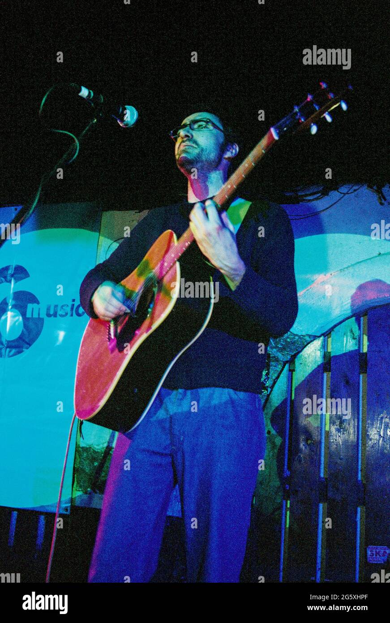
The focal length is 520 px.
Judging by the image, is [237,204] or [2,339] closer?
[237,204]

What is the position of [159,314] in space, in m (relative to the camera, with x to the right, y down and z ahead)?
(-0.15, 0.01, 2.17)

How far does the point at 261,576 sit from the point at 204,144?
2.14m

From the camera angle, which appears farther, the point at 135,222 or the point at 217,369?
the point at 135,222

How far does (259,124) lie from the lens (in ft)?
9.16

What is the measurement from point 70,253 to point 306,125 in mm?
1764

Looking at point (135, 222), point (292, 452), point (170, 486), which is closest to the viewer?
point (170, 486)

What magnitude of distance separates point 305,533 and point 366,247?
148 cm

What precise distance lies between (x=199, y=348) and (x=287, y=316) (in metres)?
0.43

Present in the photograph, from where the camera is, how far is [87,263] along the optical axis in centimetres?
316

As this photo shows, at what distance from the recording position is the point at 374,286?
2678 millimetres

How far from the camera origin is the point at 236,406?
2.29m

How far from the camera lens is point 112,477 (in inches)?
90.2

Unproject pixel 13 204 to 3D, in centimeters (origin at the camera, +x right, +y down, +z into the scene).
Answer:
(-122, -72, 349)

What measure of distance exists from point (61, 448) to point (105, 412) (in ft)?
2.67

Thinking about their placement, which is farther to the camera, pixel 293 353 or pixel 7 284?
pixel 7 284

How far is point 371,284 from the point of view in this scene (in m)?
2.68

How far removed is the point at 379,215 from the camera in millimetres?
2732

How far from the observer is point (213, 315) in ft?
7.91

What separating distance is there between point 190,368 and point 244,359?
248 millimetres

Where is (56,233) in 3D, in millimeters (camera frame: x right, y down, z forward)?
(-880, -495, 3283)

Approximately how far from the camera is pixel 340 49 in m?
2.46

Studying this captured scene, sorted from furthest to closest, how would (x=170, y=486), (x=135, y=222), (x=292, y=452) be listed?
(x=135, y=222)
(x=292, y=452)
(x=170, y=486)
